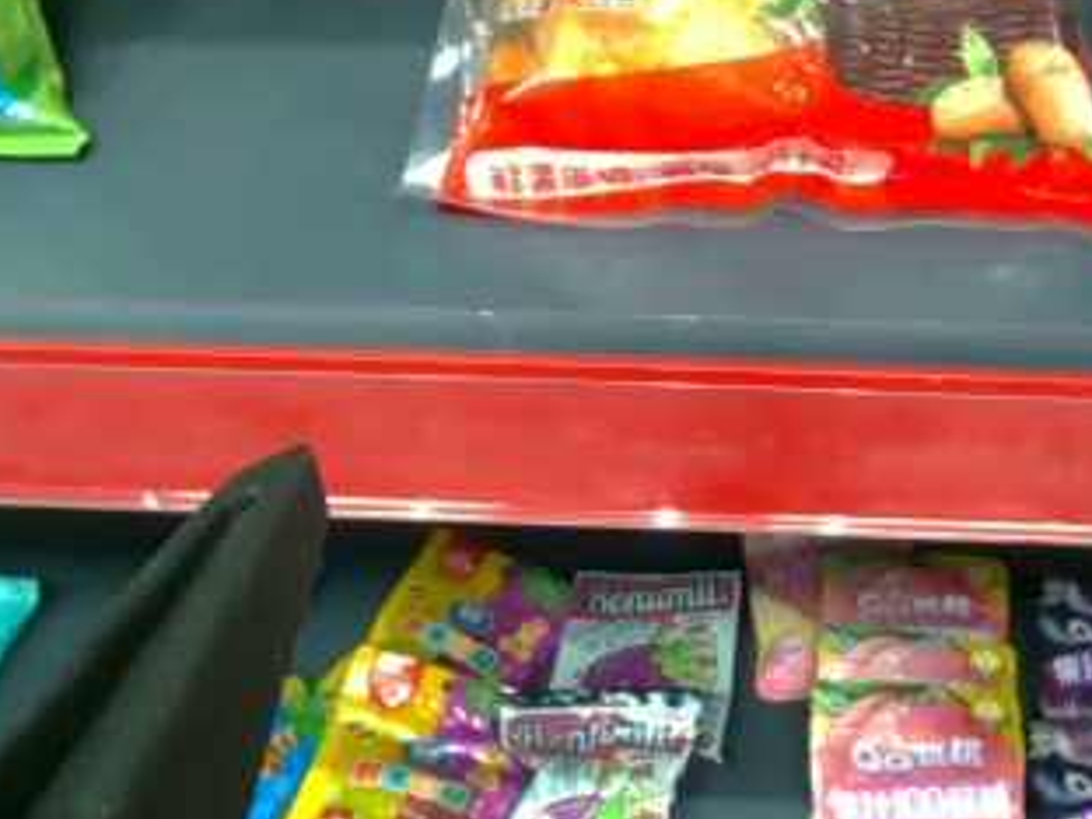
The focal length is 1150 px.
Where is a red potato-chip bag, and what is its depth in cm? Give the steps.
Position in the image: (726, 54)
Edge pixels: (440, 45), (1091, 69)
Apparent size = √((1091 - 440)² + (69 - 45)²) = 651 px
True size ≈ 16.4 cm
Distance from the camera = focal length · true size / apparent size = 1150 · 16.4 / 651 = 29.0 cm
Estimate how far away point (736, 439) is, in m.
0.266
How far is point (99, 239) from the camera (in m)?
0.290
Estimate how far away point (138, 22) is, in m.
0.373
